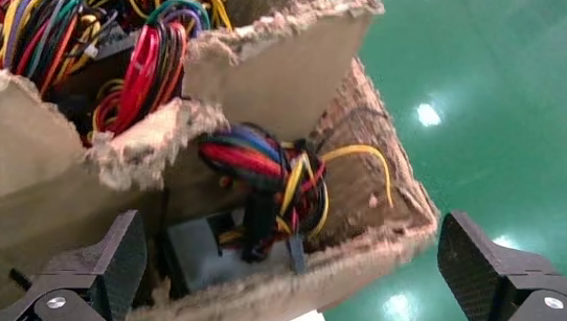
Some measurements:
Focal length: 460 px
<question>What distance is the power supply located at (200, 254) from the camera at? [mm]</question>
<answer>295 millimetres.</answer>
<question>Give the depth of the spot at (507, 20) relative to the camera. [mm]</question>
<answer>2455 millimetres.</answer>
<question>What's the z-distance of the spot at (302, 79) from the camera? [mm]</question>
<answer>217 millimetres.</answer>
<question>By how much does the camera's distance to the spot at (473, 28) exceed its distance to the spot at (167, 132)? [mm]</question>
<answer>2121 millimetres.</answer>
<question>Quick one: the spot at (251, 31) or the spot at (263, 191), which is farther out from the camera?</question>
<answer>The spot at (263, 191).</answer>
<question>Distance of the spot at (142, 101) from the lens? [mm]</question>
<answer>219 millimetres.</answer>
